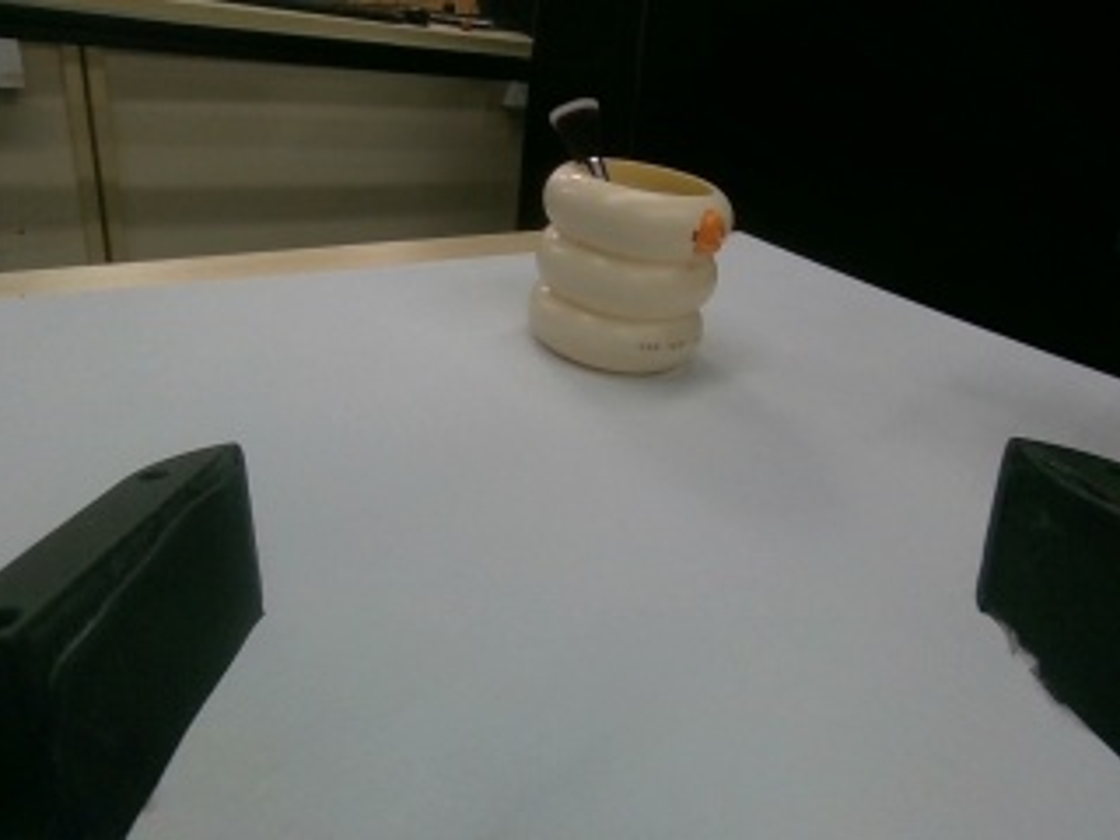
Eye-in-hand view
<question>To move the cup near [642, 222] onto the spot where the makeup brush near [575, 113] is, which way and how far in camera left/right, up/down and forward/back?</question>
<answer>left: 3.1 cm / up: 6.6 cm / forward: 3.1 cm</answer>
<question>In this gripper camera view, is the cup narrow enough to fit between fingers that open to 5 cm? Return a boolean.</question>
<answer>false</answer>
